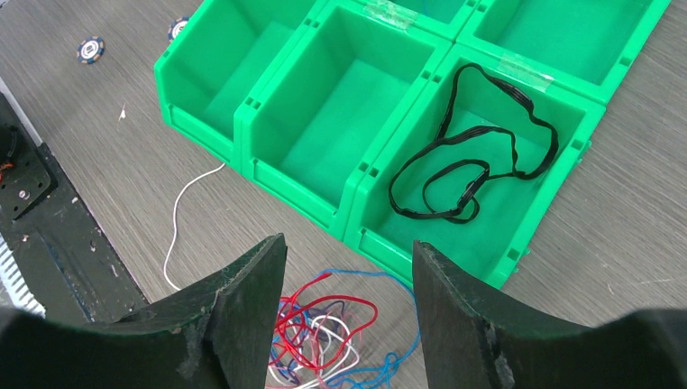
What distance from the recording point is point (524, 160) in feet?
1.122

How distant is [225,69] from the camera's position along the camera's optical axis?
440 millimetres

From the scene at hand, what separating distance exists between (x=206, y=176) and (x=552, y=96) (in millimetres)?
339

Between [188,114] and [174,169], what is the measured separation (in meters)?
0.074

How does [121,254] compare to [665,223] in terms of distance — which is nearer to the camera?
[665,223]

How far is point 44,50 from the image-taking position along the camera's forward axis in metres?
0.550

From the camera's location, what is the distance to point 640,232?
307 millimetres

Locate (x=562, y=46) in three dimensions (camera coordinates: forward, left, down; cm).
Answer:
(36.3, -20.7, -14.0)

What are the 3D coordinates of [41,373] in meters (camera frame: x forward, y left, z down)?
(0.038, 0.030, 0.017)

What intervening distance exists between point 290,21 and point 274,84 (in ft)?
0.435

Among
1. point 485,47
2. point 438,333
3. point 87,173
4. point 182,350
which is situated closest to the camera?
point 182,350

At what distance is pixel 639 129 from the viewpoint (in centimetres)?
32.7

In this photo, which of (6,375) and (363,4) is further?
(363,4)

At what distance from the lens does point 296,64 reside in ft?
1.118

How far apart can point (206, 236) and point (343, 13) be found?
10.07 inches

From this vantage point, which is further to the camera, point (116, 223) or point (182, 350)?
point (116, 223)

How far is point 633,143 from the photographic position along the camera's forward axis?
12.83 inches

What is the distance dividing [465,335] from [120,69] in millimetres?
558

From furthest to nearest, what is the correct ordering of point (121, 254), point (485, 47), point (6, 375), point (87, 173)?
point (87, 173) → point (121, 254) → point (485, 47) → point (6, 375)

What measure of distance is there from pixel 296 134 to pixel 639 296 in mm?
330

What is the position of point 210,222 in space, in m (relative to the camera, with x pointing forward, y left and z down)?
(0.411, 0.139, 0.029)

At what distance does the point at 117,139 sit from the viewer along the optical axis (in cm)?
47.3

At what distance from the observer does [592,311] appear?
30.0 cm
